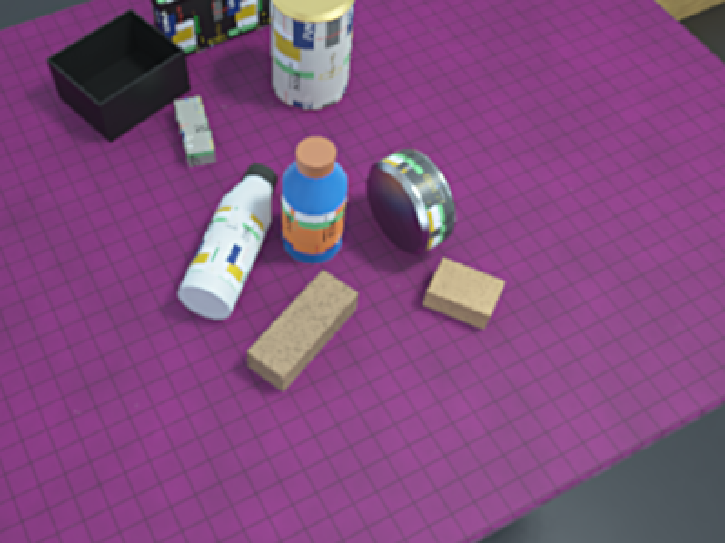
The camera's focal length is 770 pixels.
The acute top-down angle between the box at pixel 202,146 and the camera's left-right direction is 73 degrees.
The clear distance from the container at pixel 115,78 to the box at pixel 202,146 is 0.6 inches.
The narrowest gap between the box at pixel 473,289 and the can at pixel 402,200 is 0.5 inches.
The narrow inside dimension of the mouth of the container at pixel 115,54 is 3.1 inches.
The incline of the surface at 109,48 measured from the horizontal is 90 degrees.
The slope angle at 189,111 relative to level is 1 degree.
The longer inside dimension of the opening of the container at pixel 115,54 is 3.9 inches.
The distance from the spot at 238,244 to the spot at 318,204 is 3.0 inches.
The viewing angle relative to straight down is 34 degrees.
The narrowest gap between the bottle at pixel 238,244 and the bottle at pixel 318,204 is 0.4 inches.
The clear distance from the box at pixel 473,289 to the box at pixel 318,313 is 2.2 inches.
